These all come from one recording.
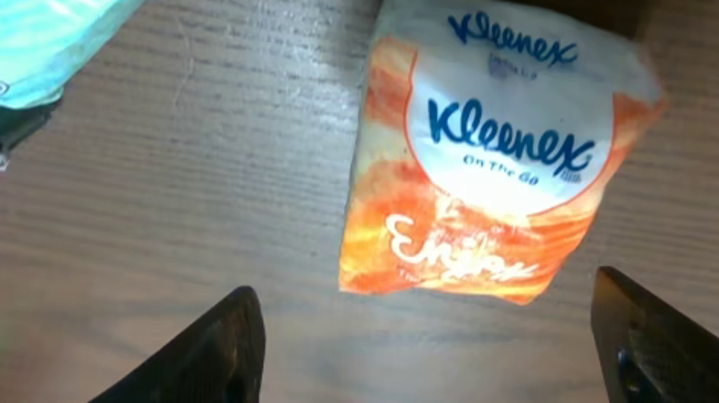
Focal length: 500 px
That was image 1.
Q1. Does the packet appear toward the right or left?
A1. right

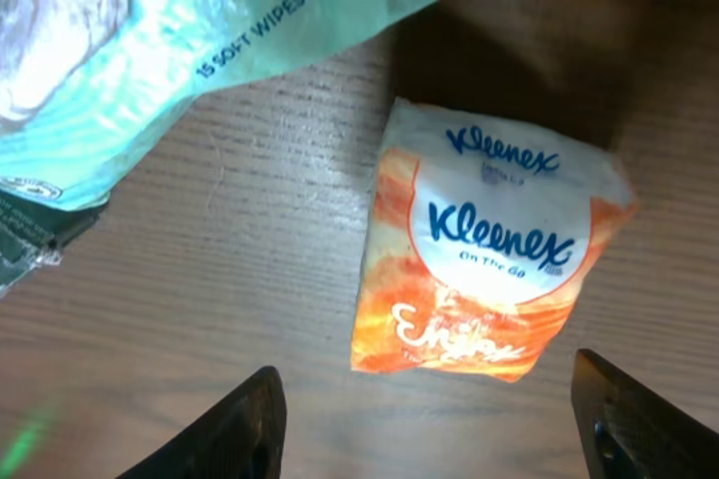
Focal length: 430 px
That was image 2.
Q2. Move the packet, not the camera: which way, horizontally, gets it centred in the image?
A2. left

